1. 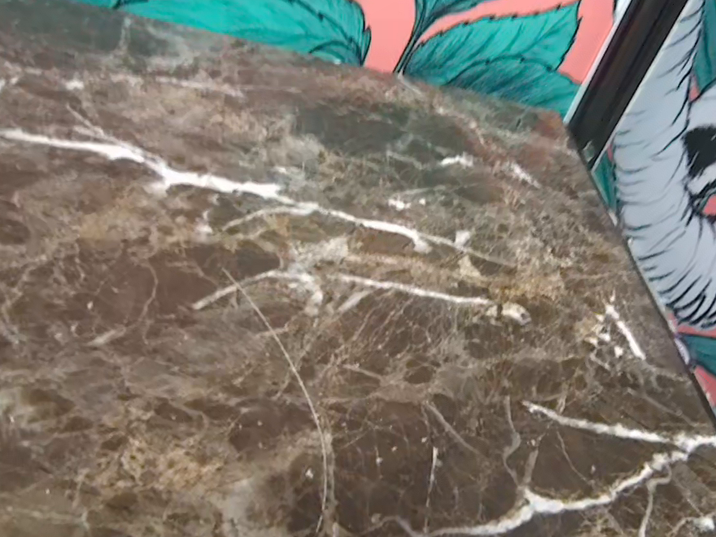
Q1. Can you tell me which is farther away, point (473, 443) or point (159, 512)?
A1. Point (473, 443)

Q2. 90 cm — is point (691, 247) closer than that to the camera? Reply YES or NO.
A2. YES

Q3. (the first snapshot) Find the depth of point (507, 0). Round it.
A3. 42 cm

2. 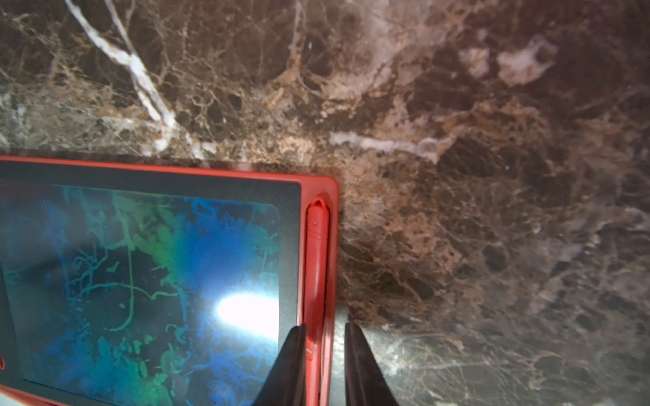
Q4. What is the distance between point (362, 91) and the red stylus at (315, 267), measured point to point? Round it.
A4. 7 cm

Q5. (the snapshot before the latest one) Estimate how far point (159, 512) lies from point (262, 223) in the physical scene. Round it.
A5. 14 cm

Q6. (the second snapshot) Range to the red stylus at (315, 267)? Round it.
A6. 10 cm

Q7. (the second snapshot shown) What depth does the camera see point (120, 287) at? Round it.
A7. 12 cm

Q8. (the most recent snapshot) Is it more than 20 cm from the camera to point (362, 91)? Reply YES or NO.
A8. NO

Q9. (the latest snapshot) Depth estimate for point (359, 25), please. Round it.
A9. 8 cm

